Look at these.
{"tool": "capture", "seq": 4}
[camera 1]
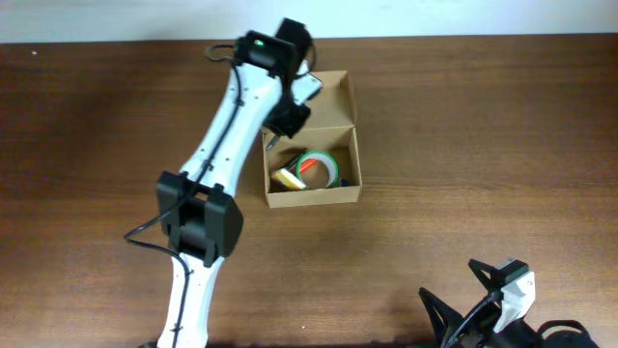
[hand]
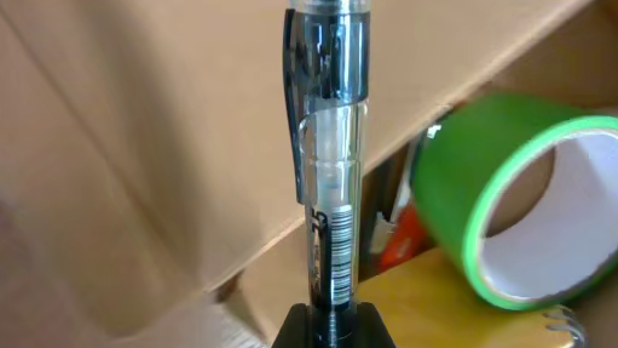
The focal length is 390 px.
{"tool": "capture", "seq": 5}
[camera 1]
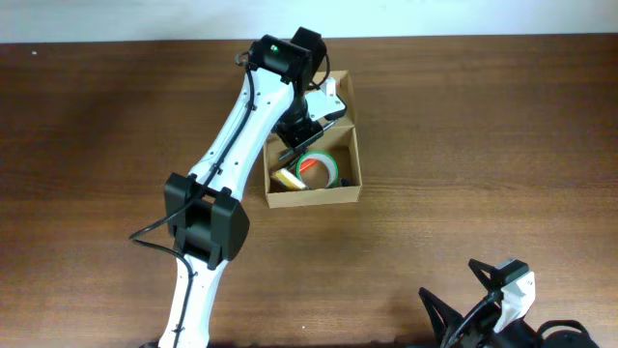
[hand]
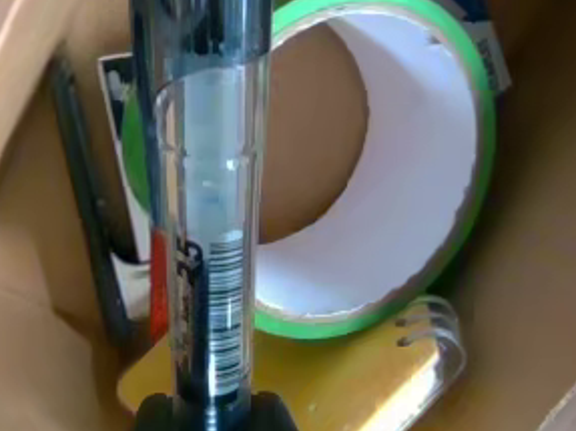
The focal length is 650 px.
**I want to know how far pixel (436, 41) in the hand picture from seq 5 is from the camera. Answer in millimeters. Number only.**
162

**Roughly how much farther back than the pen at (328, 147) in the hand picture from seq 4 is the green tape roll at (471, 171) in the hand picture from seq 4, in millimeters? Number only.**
80

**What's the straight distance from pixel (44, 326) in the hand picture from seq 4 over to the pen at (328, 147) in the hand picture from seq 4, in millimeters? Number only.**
307

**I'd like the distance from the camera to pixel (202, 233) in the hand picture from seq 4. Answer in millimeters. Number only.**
132

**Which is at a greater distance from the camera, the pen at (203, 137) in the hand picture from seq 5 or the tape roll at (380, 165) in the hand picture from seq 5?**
tape roll

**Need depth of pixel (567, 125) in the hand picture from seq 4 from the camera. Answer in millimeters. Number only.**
137

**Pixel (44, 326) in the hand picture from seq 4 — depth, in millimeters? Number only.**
284

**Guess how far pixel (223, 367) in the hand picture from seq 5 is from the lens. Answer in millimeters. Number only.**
81

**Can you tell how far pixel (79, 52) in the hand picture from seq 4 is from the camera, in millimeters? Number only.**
136

